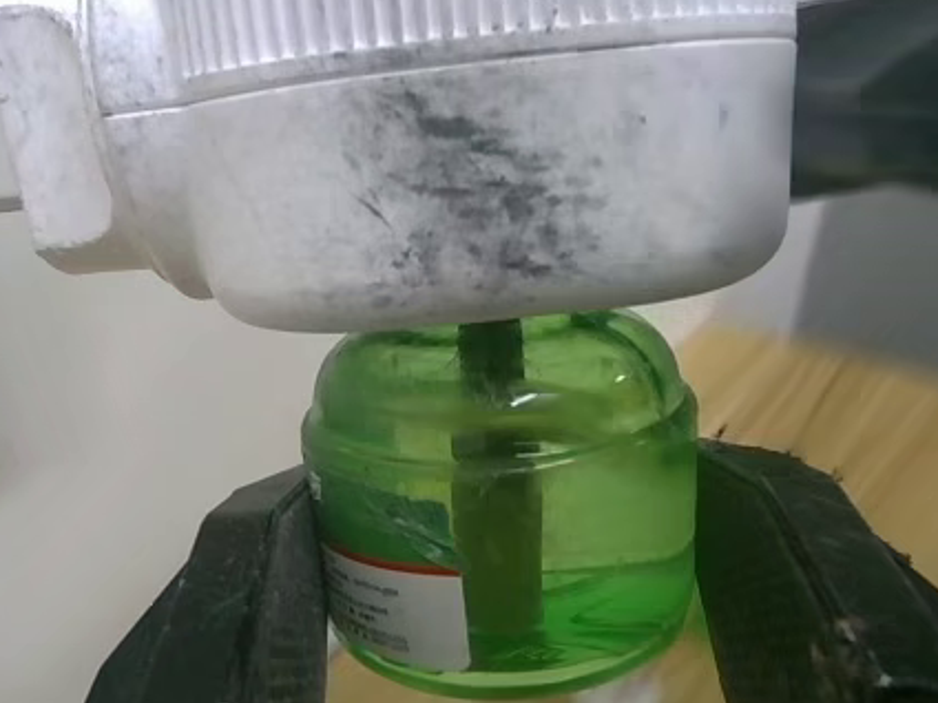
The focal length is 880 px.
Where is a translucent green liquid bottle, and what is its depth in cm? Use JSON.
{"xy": [503, 467], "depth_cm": 7.8}
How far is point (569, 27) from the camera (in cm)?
5.7
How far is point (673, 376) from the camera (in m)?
0.088
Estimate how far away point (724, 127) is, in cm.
6.2
